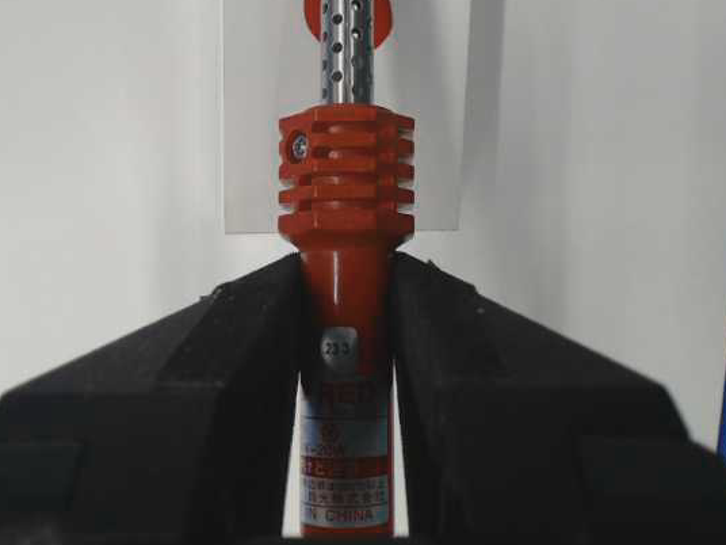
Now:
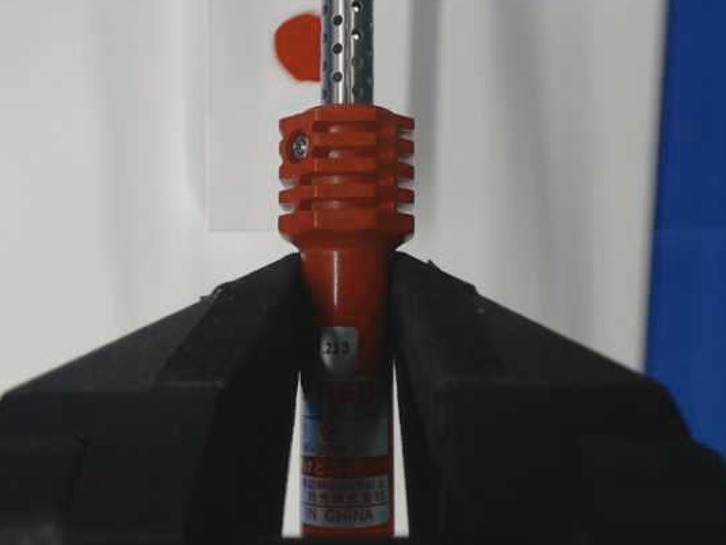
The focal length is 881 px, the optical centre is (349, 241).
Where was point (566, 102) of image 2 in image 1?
[656, 72]
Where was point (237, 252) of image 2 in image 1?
[255, 250]
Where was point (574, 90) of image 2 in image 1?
[667, 57]
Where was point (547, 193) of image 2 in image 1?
[627, 181]
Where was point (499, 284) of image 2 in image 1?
[563, 287]
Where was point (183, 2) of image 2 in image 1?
out of view
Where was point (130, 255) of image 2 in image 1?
[127, 252]
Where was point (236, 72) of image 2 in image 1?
[256, 34]
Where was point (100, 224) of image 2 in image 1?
[91, 215]
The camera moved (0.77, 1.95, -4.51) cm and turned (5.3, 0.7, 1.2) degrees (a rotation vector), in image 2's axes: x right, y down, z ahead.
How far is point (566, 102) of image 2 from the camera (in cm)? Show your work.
Same point in image 1: (656, 72)
Lens distortion: small
Without the rotation = (656, 72) rotated by (-5.3, -0.7, -1.2) degrees = (637, 150)
Parallax in x = 637 − 566 = 71 px
Pixels from centre = 637 − 349 = 288 px
Depth = (focal length × move right − pixels from centre × move ahead) / parallax = (881 × 0.77 − 288 × (-4.51)) / 71 = (678.37 − (-1298.88)) / 71 = 1977.25 / 71 = 27.8 cm
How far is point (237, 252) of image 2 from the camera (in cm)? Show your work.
Same point in image 1: (255, 250)
Lens distortion: small
Without the rotation = (255, 250) rotated by (-5.3, -0.7, -1.2) degrees = (245, 334)
Parallax in y = 334 − 252 = 82 px
Pixels from centre = 334 − 241 = 93 px
Depth = (focal length × move down − pixels from centre × move ahead) / parallax = (881 × 1.95 − 93 × (-4.51)) / 82 = (1717.95 − (-419.43)) / 82 = 2137.38 / 82 = 26.1 cm
